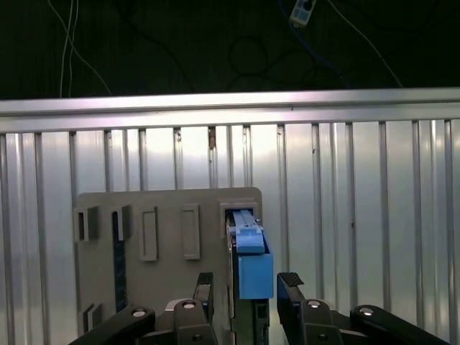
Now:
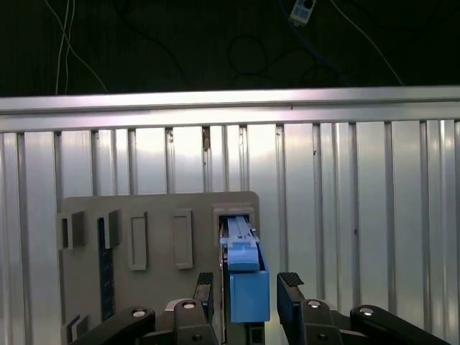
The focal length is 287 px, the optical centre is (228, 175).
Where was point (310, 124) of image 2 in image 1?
[310, 124]
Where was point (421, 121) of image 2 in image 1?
[413, 121]
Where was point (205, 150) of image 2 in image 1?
[210, 149]
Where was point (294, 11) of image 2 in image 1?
[294, 13]
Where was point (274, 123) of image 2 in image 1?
[275, 124]
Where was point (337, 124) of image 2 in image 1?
[335, 124]
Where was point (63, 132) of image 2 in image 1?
[78, 132]
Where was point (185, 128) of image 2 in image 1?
[192, 128]
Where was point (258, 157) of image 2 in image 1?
[261, 156]
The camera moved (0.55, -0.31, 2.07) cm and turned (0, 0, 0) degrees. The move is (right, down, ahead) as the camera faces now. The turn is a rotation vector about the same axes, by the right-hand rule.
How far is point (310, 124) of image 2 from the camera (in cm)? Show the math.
Match in image 1: (310, 124)
Lens distortion: small
Corrected for the turn = (310, 124) rotated by (0, 0, 0) degrees = (310, 124)
Disparity in x = 310 − 310 = 0 px, too small to triangulate
Depth by eye ≈ 31.0 cm
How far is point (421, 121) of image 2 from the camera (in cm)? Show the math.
Match in image 1: (413, 121)
Lens distortion: small
Corrected for the turn = (413, 121) rotated by (0, 0, 0) degrees = (413, 121)
Disparity in x = 413 − 421 = -8 px, too small to triangulate
Depth by eye ≈ 31.3 cm
